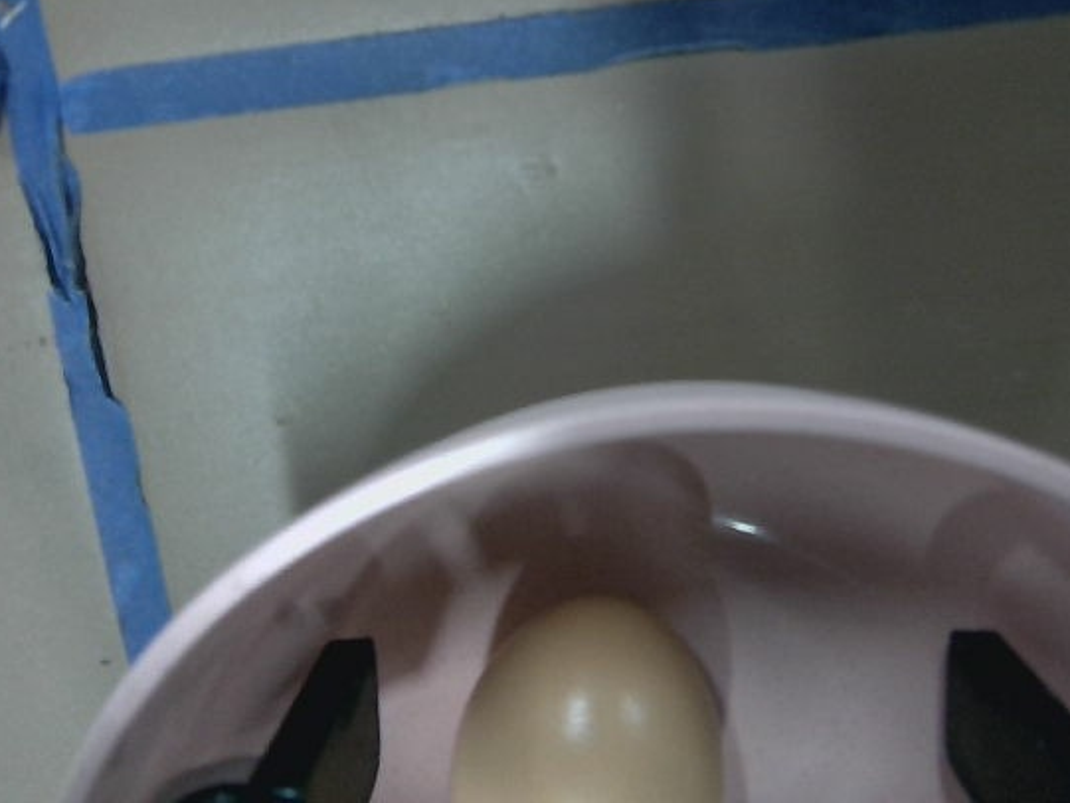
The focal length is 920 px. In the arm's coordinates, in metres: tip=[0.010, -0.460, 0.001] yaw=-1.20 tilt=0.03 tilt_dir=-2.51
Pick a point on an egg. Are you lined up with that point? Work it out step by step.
Egg: at (590, 703)
Where the gripper would land: (654, 660)
Gap right in the picture: about -0.011 m
Gap up in the picture: about 0.008 m, after correcting for the viewing angle (in raw pixels, the point is below the landing spot)
Picture right, in the arm's axes = (cos(yaw), sin(yaw)) = (cos(-1.20), sin(-1.20)) = (0.362, -0.932)
Picture up, in the arm's axes = (-sin(yaw), cos(yaw)) = (0.932, 0.362)
Move = gap right * picture right + gap up * picture up = -0.011 * (0.362, -0.932) + 0.008 * (0.932, 0.362) = (0.003, 0.013) m
New position = tip + move = (0.010, -0.460) + (0.003, 0.013) = (0.013, -0.447) m
Length of the move = sqrt(0.003^2 + 0.013^2) = 0.013 m
Lined up (within 0.02 m)? 0.013 < 0.02, so yes
